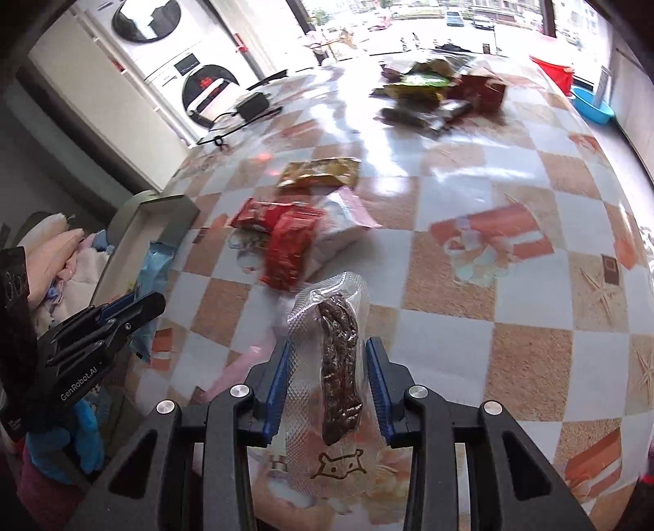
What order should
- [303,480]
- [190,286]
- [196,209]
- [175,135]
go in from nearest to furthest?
[303,480] → [190,286] → [196,209] → [175,135]

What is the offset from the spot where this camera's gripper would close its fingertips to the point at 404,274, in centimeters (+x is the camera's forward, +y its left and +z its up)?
(4.7, -5.3, 4.0)

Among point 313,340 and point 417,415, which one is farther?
point 313,340

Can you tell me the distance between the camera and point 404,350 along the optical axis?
154mm

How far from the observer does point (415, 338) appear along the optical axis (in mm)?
155

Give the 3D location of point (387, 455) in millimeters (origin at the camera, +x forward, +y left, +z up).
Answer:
(126, -36, -109)

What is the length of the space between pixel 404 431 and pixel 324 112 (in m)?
0.41

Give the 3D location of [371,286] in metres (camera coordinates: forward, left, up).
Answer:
(0.182, -0.031, -0.005)

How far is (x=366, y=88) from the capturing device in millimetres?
328

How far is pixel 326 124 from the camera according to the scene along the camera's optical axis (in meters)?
0.31

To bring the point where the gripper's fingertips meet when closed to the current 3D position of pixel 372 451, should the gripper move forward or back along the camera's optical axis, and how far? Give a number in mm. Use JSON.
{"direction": "back", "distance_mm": 34}

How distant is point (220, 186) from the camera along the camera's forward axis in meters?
0.33

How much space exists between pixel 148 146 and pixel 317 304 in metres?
1.18

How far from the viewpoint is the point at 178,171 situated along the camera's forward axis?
1.498ft

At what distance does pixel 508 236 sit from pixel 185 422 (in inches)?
8.67

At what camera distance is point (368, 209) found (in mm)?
213

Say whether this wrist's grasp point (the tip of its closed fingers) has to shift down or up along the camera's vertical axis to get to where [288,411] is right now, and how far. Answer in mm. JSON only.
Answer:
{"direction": "down", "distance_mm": 24}

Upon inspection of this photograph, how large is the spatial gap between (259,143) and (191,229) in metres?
0.17

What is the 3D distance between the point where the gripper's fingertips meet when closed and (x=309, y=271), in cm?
8.4

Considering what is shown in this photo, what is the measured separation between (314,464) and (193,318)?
0.666 feet

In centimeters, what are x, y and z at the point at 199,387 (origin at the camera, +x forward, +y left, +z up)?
(19.7, 12.1, -10.0)

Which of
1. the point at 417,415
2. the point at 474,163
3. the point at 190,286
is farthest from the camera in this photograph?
the point at 190,286

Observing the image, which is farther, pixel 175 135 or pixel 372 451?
pixel 175 135

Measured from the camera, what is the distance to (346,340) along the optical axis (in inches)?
4.43

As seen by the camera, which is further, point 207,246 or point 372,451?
point 207,246

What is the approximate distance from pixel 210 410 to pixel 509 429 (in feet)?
0.31

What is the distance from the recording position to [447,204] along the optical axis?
0.19 metres
